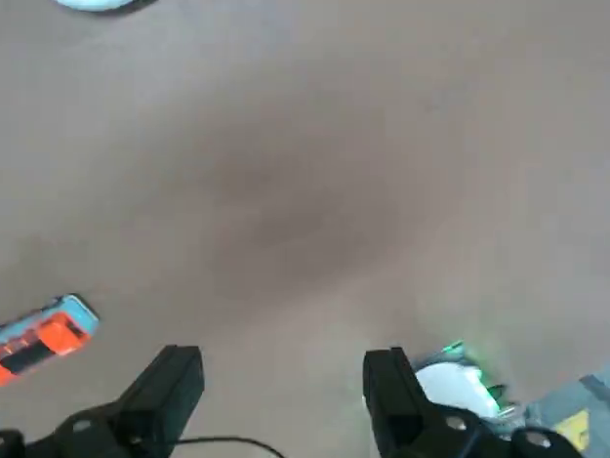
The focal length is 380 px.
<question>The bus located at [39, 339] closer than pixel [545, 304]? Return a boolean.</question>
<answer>True</answer>
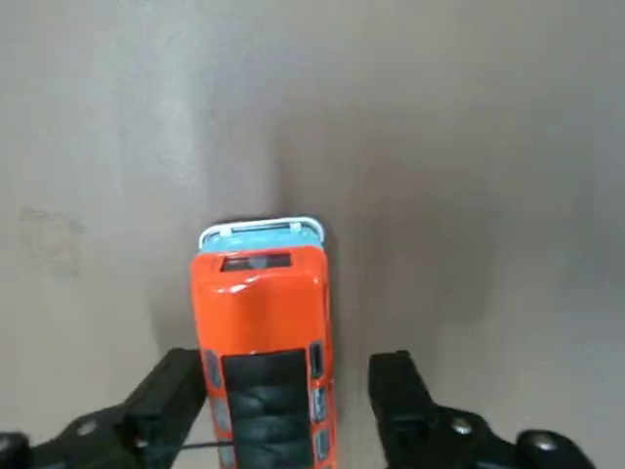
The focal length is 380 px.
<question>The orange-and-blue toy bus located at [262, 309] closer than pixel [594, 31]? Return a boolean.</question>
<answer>True</answer>
